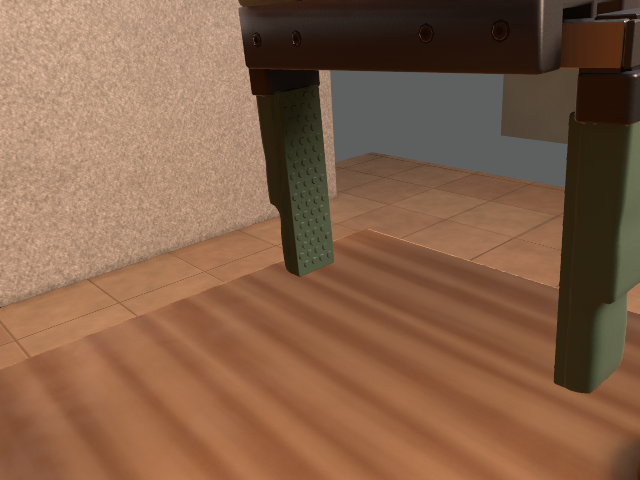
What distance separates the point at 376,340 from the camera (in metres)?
0.42

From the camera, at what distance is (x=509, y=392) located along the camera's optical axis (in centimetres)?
35.8

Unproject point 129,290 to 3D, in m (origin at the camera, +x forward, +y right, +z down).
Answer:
(2.416, -0.766, 0.203)

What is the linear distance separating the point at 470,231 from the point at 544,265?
461mm

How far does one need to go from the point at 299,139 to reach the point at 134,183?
2.49 meters

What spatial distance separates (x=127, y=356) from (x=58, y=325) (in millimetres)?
1944

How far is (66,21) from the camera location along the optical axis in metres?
2.25

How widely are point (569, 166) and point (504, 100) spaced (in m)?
4.67

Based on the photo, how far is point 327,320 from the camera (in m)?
0.45

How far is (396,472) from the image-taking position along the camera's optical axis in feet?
0.99

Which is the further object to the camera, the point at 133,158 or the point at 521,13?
the point at 133,158

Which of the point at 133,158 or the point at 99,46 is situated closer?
the point at 99,46

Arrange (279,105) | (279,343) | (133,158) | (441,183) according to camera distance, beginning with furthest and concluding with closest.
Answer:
(441,183) > (133,158) > (279,343) > (279,105)

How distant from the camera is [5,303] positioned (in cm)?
234.9

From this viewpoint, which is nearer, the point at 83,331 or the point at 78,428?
the point at 78,428

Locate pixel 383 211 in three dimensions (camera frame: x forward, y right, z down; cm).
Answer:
(312.7, 33.0, -14.8)

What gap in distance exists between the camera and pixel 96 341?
0.45m

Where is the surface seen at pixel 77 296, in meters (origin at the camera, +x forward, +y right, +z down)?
(2.393, -0.966, 0.225)

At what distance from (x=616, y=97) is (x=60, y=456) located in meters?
0.33

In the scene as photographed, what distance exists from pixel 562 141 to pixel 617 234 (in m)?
4.49

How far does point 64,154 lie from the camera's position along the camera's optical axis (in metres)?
2.36

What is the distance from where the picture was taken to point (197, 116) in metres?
2.71

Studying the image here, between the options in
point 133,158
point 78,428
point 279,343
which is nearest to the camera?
point 78,428
